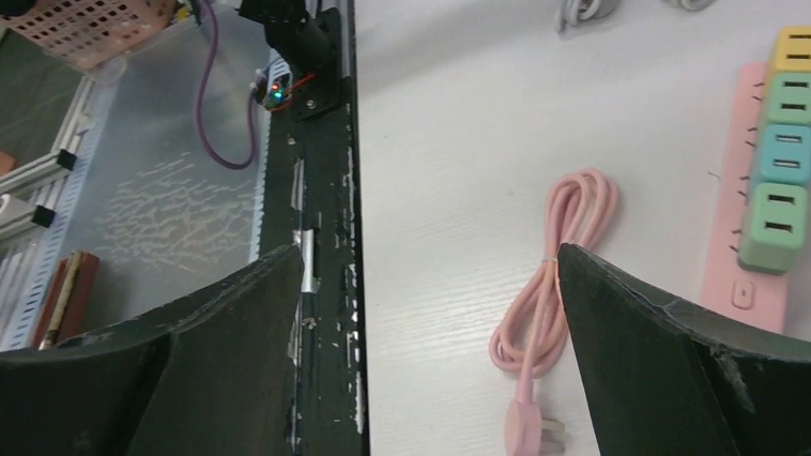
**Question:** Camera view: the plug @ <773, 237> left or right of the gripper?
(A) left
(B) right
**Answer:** (B)

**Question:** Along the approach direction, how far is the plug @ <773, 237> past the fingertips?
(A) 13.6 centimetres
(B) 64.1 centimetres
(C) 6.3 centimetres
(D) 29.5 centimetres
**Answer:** (C)

